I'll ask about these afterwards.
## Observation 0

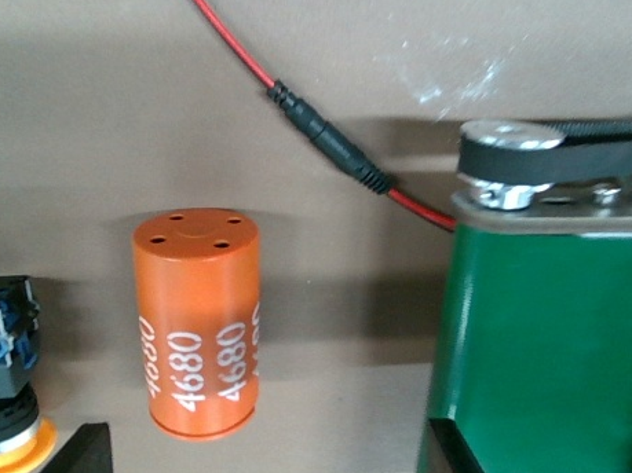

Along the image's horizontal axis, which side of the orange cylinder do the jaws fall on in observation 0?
right
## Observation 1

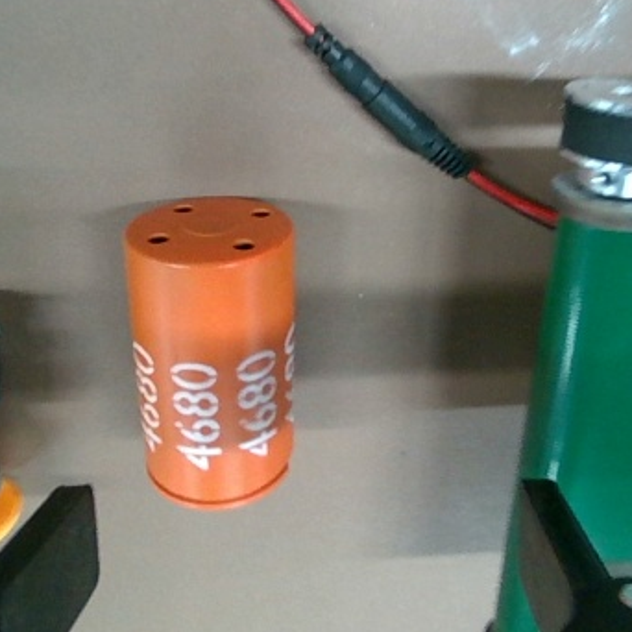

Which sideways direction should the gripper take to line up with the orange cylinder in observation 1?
left
